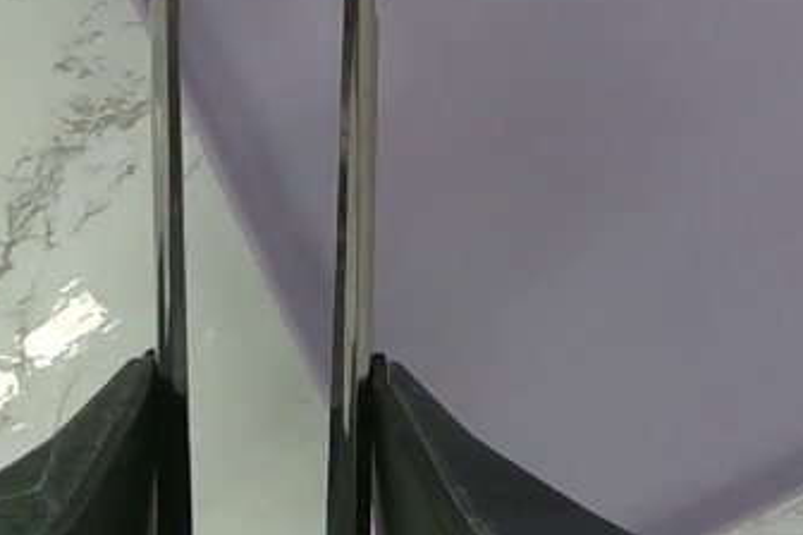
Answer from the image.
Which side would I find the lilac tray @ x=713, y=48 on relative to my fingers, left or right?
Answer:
right
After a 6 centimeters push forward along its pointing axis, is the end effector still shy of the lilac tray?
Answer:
yep
